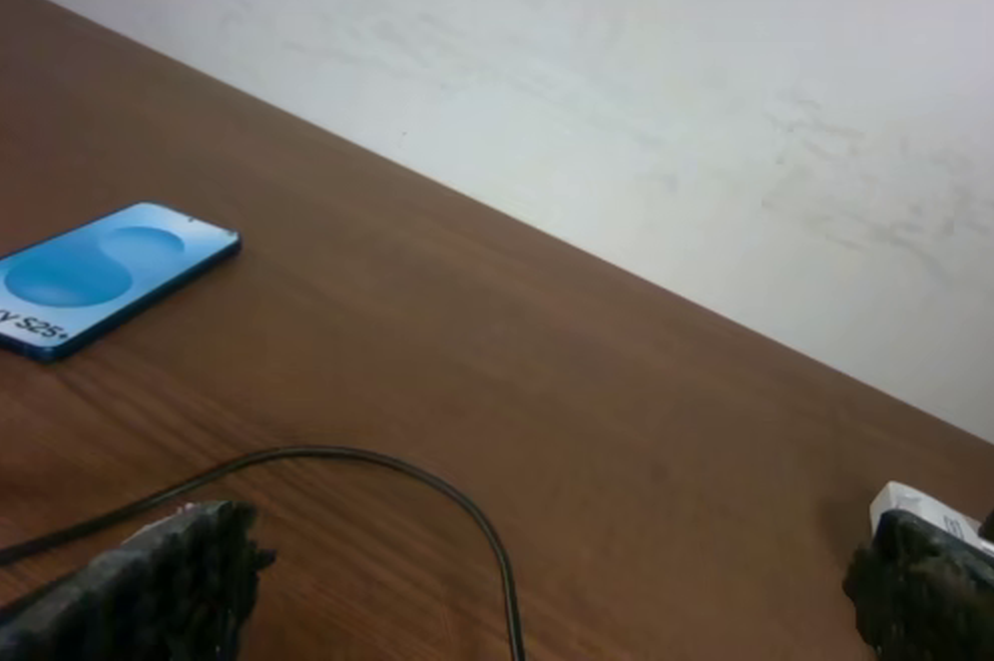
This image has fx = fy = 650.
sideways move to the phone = left by 0.275 m
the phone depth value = 0.346 m
